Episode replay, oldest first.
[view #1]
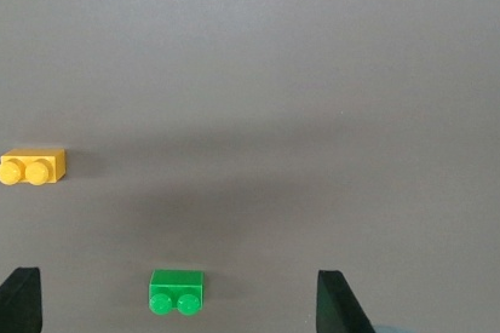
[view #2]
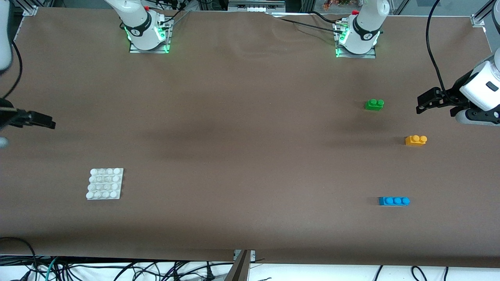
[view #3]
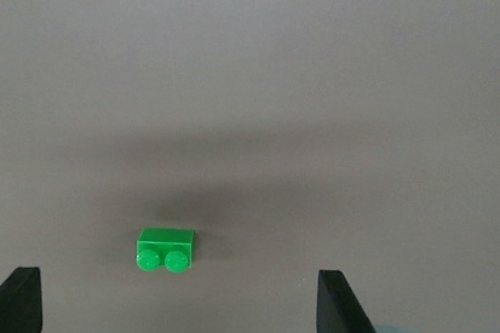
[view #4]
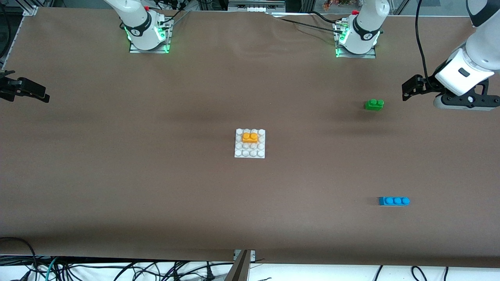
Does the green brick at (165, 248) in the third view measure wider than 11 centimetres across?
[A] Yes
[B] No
[B]
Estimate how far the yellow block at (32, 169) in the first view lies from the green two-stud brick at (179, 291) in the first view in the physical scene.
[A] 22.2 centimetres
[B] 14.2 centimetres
[A]
